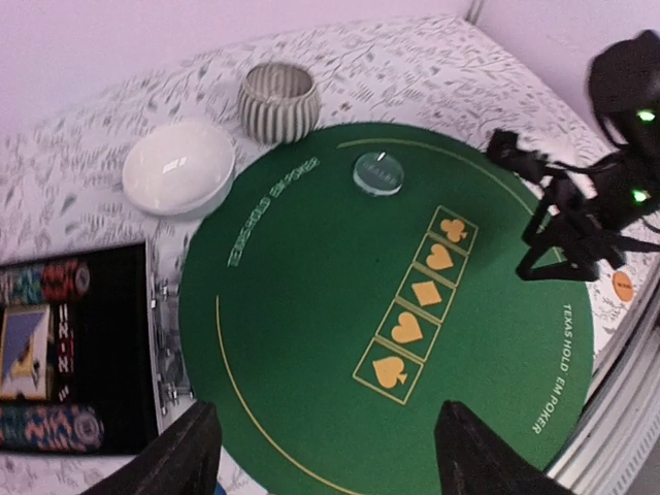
what is distance of the surface at (256, 274) to the camera Answer: That's 33.6 cm.
Between the surface at (59, 470) and the surface at (546, 74), what's the distance? Answer: About 107.6 cm, straight-line.
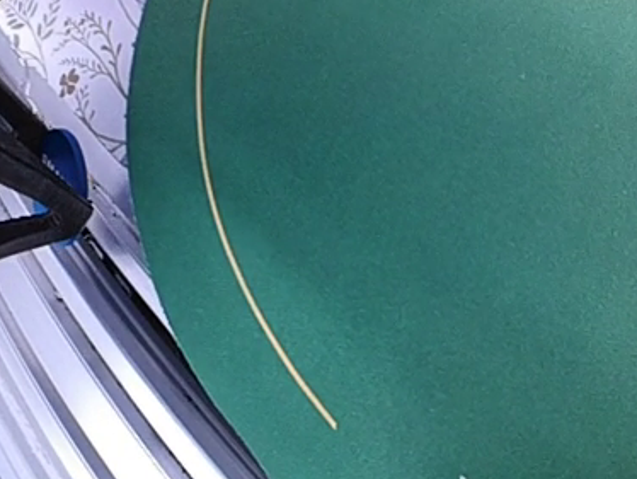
what is distance of the surface at (319, 133) to the camera Answer: That's 18.1 cm.
Between the surface at (67, 302) and the surface at (319, 133), what's the distance? Answer: About 12.6 cm, straight-line.
